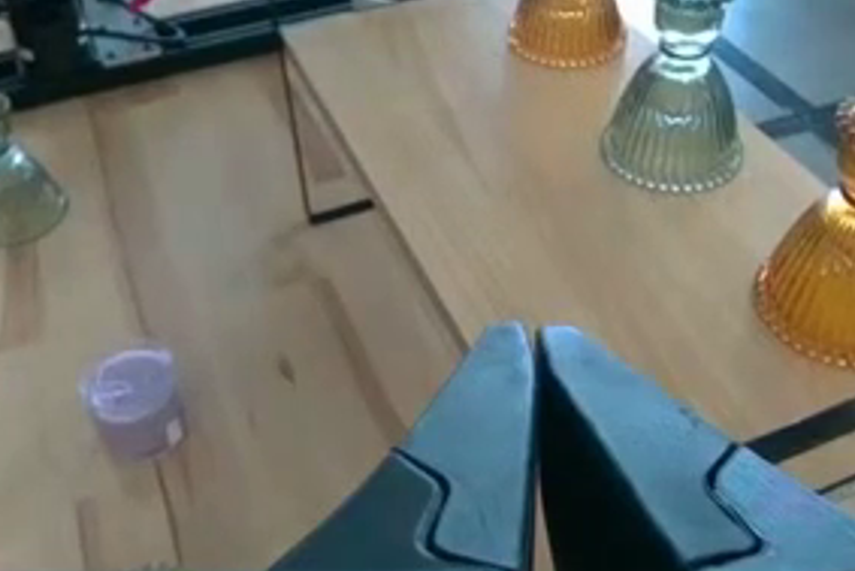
If this photo were printed on thin paper and viewed from the front, which side would the ribbed amber holder at (841, 276) be on, right or left? -> right
Suppose the translucent purple holder at (131, 394) gets flicked horizontally so it leaves the picture as soon as possible. Does it go right or left? -> left
